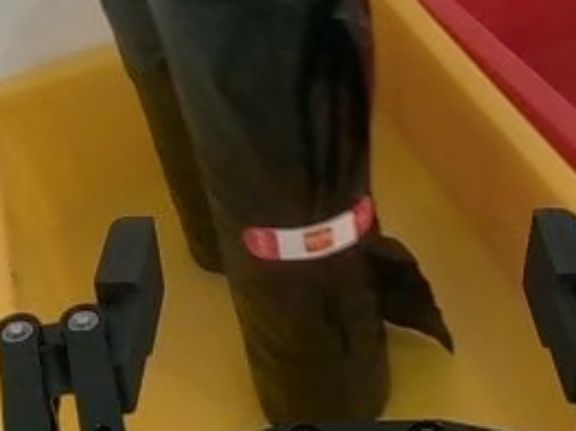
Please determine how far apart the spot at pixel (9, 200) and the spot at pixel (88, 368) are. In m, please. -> About 0.186 m.
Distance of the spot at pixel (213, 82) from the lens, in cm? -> About 19.5 cm.
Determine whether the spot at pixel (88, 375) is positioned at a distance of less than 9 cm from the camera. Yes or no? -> No.
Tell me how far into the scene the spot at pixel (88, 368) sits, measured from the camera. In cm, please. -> About 14.6 cm.
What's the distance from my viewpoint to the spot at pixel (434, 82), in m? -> About 0.327 m.
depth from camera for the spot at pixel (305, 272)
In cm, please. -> About 23.3 cm.
